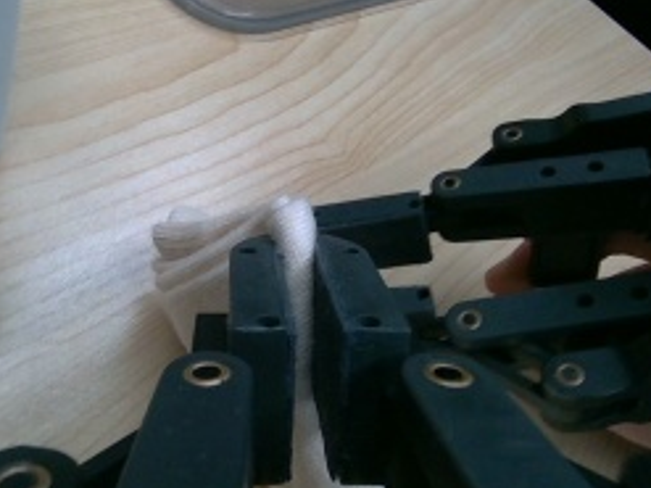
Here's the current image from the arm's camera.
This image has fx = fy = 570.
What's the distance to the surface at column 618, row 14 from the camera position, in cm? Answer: 49.7 centimetres
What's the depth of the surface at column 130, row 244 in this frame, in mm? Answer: 160 millimetres
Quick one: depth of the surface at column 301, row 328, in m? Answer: 0.095 metres
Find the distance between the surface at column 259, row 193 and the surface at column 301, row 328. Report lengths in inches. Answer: 4.2 inches
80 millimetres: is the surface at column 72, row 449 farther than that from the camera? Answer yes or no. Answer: yes
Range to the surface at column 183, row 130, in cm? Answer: 19.5 centimetres
